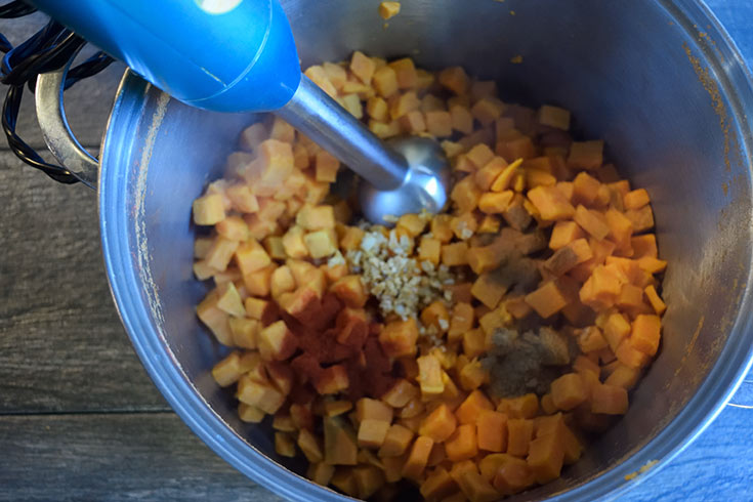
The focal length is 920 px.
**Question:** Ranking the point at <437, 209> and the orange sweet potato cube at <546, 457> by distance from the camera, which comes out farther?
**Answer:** That's the point at <437, 209>.

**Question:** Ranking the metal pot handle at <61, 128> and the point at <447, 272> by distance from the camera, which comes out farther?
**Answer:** That's the point at <447, 272>.

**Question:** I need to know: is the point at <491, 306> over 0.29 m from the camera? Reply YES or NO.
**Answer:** YES

